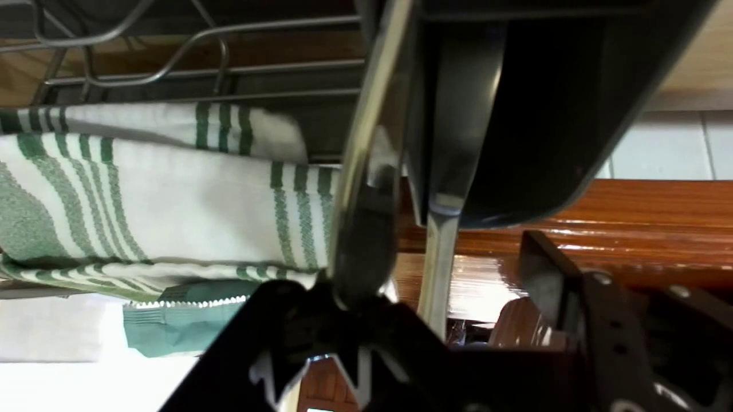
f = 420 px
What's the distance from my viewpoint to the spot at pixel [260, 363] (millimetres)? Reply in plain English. The range from the camera to the spot at pixel [260, 363] is 89 mm.
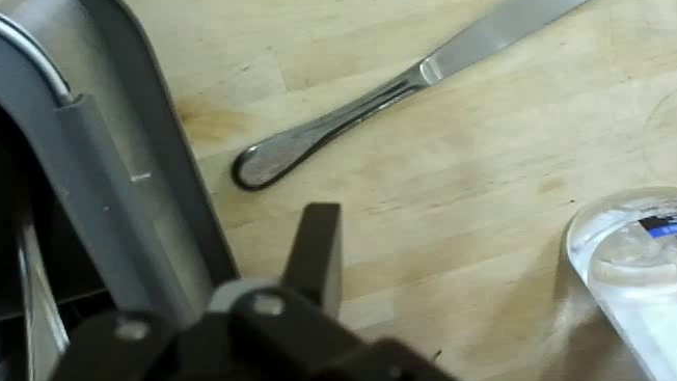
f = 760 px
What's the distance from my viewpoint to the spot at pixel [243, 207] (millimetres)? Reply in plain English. The range from the camera to the spot at pixel [243, 207] is 435 mm.
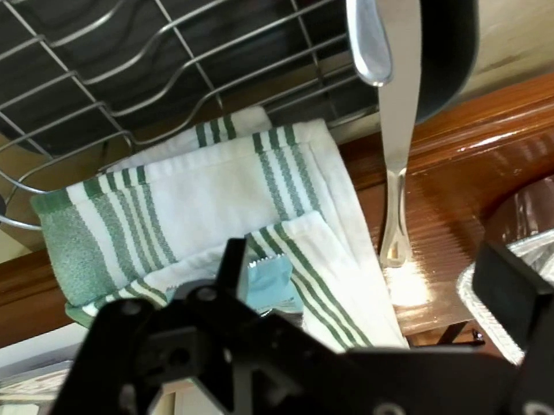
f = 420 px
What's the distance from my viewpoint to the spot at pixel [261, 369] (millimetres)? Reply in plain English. The range from the camera to the spot at pixel [261, 369] is 87 mm.
